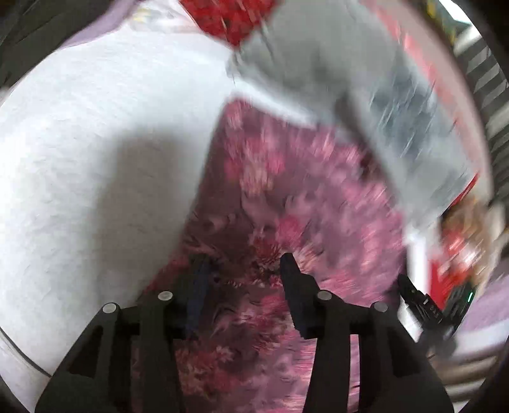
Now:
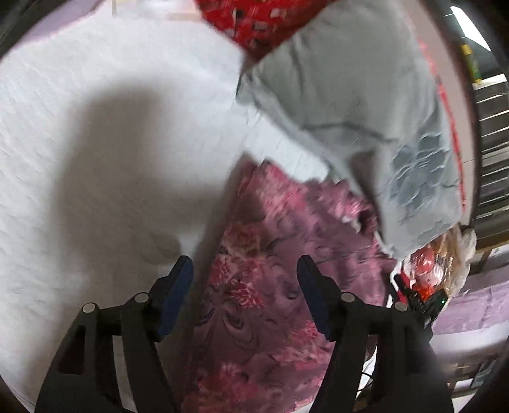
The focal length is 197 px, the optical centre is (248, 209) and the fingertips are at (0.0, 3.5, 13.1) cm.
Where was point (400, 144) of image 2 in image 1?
[372, 89]
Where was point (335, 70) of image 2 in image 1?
[294, 37]
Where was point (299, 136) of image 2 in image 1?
[283, 94]
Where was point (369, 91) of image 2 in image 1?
[325, 47]
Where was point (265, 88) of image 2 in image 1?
[246, 63]
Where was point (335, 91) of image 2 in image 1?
[297, 51]
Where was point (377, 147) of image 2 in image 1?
[350, 91]
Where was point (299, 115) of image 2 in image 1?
[277, 75]
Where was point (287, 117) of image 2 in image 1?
[268, 80]
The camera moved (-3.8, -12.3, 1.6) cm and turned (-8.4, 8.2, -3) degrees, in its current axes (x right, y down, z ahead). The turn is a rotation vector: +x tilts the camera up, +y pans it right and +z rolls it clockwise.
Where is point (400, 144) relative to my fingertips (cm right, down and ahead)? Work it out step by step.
Same point in image 1: (372, 89)
Lens distortion: too large to triangulate
Depth by eye ≈ 17.9 cm
Right of the camera ≈ 18.9 cm
Down from the camera ≈ -8.1 cm
From the fingertips = (right, down, depth) - fingertips = (18.9, -8.1, 17.9) - (0.0, 3.5, 13.1) = (18.9, -11.6, 4.8) cm
Between the fingers? no
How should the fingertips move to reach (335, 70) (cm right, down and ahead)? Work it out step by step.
Same point in image 1: (294, 37)
Lens distortion: too large to triangulate
Depth by eye ≈ 16.3 cm
Right of the camera ≈ 9.9 cm
Down from the camera ≈ -15.8 cm
From the fingertips = (right, down, depth) - fingertips = (9.9, -15.8, 16.3) - (0.0, 3.5, 13.1) = (9.9, -19.3, 3.2) cm
Between the fingers? no
